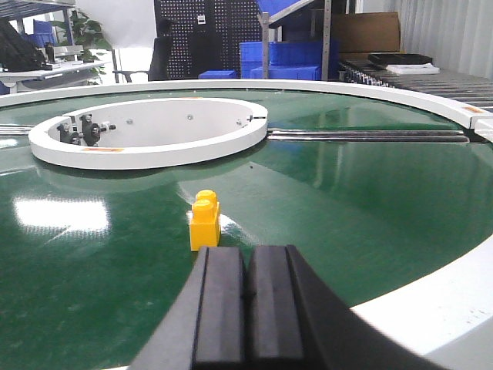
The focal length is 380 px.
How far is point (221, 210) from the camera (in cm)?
56.0
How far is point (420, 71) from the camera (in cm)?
234.1
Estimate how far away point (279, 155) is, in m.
0.803
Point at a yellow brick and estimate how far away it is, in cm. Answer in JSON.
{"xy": [205, 222], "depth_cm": 45.0}
